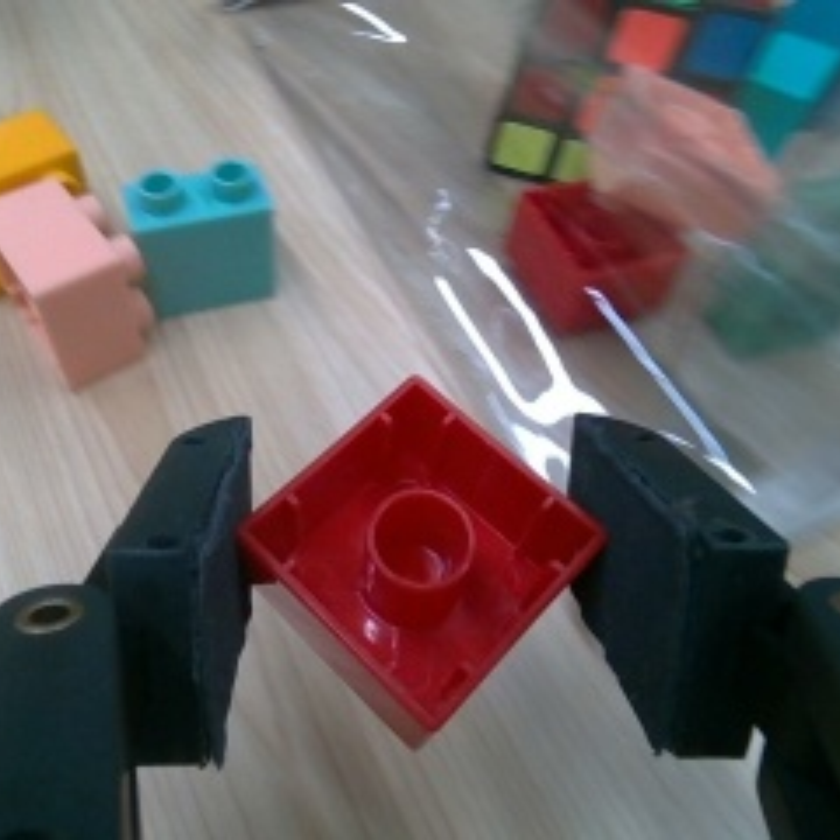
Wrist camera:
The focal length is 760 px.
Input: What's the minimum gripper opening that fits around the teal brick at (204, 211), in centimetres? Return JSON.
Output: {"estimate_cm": 2.9}
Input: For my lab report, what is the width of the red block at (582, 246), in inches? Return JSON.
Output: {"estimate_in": 1.6}
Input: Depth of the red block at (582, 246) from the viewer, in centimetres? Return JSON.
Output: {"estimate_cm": 18.1}
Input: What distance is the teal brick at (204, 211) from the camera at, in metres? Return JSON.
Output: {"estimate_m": 0.167}
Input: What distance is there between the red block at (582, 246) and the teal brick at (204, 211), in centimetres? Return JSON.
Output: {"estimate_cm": 8.8}
